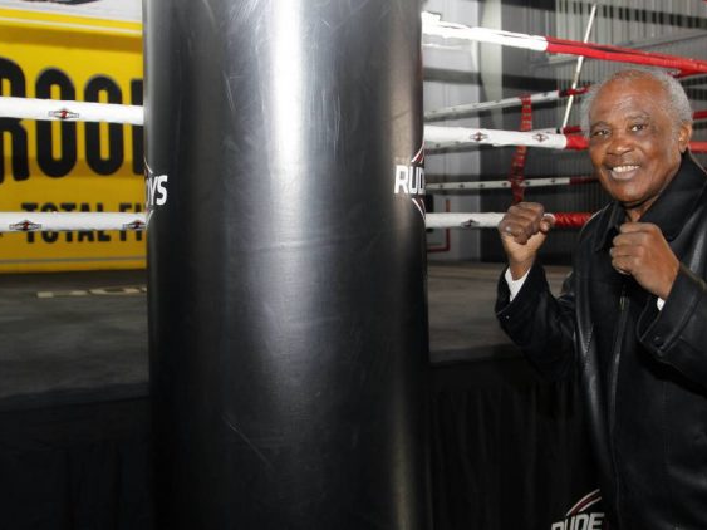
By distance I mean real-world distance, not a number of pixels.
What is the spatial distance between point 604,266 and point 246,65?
721mm

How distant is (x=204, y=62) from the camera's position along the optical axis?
914 mm

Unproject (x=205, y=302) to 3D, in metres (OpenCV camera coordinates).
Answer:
(-0.17, 0.04, 0.94)

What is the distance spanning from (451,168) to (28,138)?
3408mm

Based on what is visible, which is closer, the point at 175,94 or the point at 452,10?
the point at 175,94

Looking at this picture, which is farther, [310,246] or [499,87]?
[499,87]

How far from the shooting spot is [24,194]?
4.65m

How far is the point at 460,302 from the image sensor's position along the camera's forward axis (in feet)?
9.16

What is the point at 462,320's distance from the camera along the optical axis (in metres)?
2.25

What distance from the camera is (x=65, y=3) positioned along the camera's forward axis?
15.8 ft

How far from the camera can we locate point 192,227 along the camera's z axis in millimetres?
941

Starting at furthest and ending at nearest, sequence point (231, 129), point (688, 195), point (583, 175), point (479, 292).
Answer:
point (583, 175)
point (479, 292)
point (688, 195)
point (231, 129)

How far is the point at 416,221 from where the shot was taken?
40.3 inches

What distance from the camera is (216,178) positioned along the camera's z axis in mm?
916

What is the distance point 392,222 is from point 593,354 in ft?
1.76

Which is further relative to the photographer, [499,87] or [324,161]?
[499,87]

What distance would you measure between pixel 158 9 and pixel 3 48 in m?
4.09

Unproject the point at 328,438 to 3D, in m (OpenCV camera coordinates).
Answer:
(-0.03, 0.20, 0.93)

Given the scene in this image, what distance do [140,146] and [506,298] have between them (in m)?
4.19

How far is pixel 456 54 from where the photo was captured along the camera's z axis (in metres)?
6.61

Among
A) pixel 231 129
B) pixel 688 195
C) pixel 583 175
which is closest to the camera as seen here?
pixel 231 129

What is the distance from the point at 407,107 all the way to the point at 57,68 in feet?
14.0

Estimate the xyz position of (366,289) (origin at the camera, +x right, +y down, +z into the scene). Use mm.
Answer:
(15, 29, 947)
